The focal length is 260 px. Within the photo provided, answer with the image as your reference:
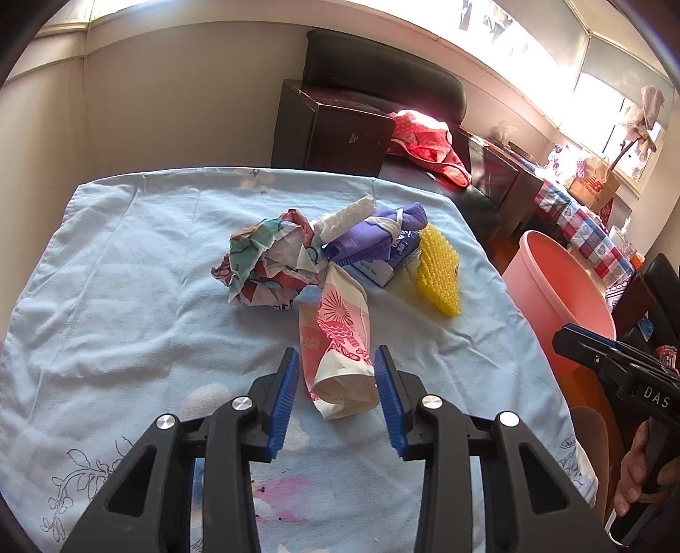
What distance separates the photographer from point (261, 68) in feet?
2.496

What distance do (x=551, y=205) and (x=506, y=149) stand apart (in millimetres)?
505

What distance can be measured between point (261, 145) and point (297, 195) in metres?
1.027

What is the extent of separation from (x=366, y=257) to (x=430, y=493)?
0.163 metres

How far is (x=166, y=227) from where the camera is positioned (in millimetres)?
208

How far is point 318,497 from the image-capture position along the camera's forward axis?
10.7 cm

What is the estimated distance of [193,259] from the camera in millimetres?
192

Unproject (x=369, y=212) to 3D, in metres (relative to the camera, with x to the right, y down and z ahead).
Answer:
(0.018, -0.043, 0.145)

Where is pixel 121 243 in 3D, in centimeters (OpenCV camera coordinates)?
(-20.3, -4.3, 18.2)

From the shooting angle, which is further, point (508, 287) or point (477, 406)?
point (508, 287)

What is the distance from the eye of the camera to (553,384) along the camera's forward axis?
0.169m

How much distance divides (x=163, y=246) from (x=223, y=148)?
1096mm

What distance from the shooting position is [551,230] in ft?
4.997

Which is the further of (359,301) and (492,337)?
(492,337)

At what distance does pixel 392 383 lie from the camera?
8.9cm

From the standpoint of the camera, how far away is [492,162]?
790 millimetres

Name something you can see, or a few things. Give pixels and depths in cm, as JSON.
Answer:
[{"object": "squashed pink paper cup", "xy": [338, 345], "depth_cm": 13.0}]

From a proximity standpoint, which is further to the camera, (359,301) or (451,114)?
(451,114)
